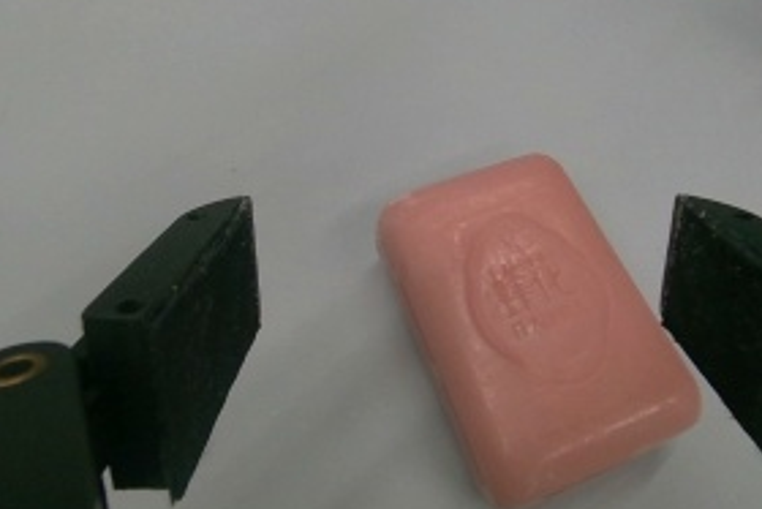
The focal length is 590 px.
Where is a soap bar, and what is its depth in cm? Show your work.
Position in the image: (561, 376)
Opposite edges: (468, 176), (603, 470)
Span in the image = sqrt((603 - 468)**2 + (470 - 176)**2) = 324 px
True span ~ 7.5 cm
Distance from the camera = focal length * true span / span in the image = 590 * 7.5 / 324 = 13.7 cm
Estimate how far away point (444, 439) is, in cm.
14.8
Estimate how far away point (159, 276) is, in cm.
7.4
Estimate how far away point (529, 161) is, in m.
0.161
